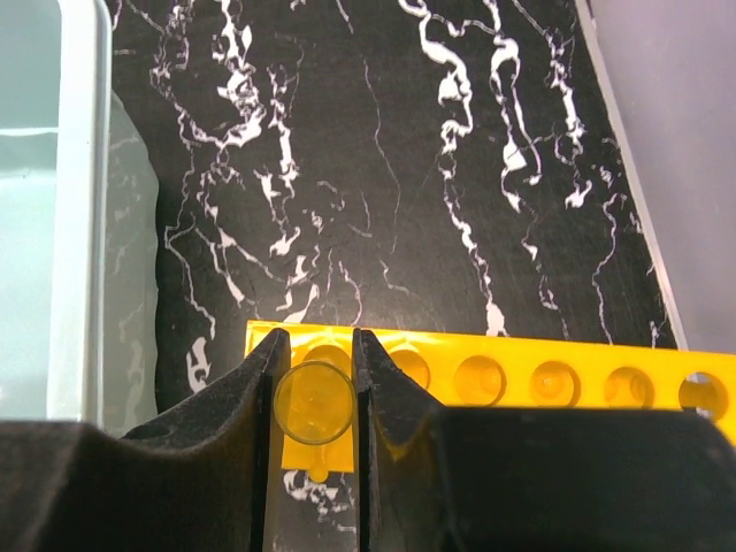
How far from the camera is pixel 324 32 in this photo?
0.332 m

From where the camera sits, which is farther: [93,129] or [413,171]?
[413,171]

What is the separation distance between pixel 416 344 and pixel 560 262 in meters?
0.156

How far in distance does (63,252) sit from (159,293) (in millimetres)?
147

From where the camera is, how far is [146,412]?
252 mm

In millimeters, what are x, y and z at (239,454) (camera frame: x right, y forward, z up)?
(-18, 70, -25)

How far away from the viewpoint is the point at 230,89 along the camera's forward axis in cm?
31.9

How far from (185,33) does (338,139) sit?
125 millimetres

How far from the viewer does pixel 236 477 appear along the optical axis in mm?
67

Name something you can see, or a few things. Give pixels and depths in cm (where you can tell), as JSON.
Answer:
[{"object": "clear thin tube", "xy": [314, 403]}, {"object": "yellow holed rack", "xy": [569, 385], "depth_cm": 21.1}]

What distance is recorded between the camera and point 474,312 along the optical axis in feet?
1.005

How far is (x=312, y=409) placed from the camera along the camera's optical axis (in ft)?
0.389

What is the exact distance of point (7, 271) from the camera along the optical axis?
282 millimetres

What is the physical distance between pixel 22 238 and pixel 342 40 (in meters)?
0.236

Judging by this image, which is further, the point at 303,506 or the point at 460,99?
the point at 460,99

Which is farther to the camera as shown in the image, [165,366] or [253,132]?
[253,132]

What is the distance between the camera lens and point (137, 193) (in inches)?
9.70

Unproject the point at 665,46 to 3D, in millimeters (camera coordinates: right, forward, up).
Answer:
(191, 328, 148)
